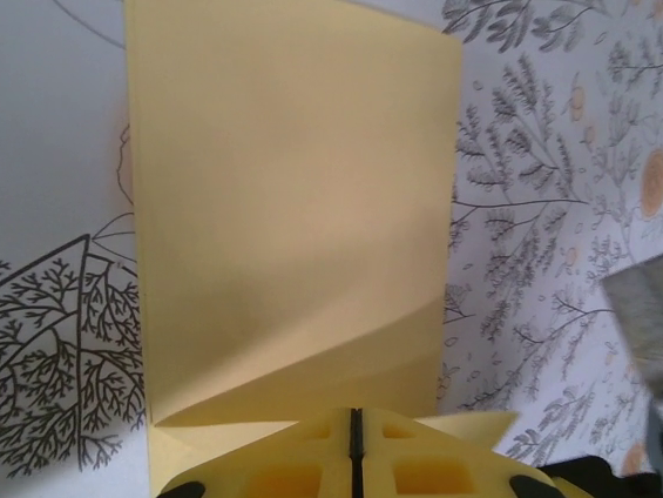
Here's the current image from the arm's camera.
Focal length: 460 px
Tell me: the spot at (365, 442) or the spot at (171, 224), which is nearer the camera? The spot at (365, 442).
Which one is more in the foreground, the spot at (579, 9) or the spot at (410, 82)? The spot at (410, 82).
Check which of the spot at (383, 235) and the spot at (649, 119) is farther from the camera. The spot at (649, 119).
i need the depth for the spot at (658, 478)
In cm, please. 11.8 cm.
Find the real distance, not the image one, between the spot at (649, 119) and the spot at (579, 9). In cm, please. 9.5 cm.
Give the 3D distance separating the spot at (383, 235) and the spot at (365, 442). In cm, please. 7.0 cm.
